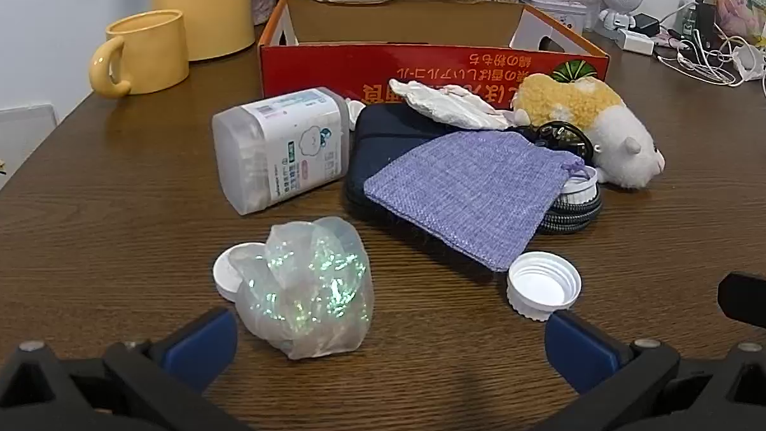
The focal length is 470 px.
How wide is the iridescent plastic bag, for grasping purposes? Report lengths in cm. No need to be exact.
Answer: 6 centimetres.
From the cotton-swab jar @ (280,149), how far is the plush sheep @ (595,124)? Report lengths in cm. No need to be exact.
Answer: 25 centimetres.
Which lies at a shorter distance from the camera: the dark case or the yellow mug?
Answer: The dark case.
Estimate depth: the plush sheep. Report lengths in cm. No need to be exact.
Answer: 36 centimetres.
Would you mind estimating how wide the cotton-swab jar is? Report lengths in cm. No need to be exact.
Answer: 9 centimetres.
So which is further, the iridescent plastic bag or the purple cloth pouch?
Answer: The purple cloth pouch.
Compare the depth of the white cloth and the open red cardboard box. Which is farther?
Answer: The open red cardboard box.
